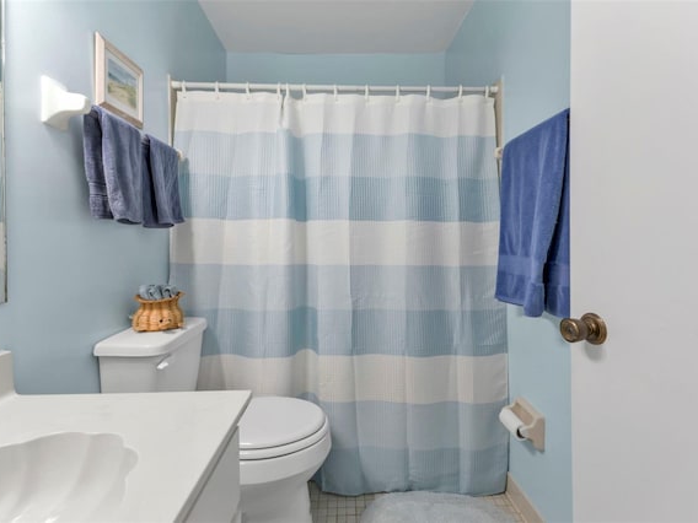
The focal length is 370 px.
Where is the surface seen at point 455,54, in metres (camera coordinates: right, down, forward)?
(0.64, -1.24, 2.23)

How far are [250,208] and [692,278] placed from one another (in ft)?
4.87

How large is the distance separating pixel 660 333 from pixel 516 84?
1224 millimetres

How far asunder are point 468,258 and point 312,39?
1.66 m

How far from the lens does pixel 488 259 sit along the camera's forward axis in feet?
5.41

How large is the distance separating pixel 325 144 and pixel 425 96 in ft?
1.63

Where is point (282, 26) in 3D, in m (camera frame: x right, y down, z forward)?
(-0.38, -1.35, 2.14)

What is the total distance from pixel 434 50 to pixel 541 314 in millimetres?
1961

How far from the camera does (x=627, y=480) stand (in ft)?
2.06

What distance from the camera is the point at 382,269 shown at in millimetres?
1657

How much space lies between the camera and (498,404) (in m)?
1.64

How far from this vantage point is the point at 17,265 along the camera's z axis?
87 centimetres

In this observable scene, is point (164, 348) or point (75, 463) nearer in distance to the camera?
point (75, 463)

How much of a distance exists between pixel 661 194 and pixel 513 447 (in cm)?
140

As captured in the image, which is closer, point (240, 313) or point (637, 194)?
point (637, 194)

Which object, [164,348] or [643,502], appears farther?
[164,348]

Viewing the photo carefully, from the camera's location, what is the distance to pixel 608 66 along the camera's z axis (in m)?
0.67

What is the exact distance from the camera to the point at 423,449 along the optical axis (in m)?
1.64

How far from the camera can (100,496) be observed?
2.01 ft

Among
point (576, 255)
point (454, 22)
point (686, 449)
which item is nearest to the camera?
point (686, 449)

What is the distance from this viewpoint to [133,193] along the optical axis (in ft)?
3.77

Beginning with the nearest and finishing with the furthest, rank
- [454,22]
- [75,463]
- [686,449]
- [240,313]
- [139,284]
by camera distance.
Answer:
1. [686,449]
2. [75,463]
3. [139,284]
4. [240,313]
5. [454,22]

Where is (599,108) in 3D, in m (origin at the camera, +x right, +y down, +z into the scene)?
(0.47, -0.29, 0.69)
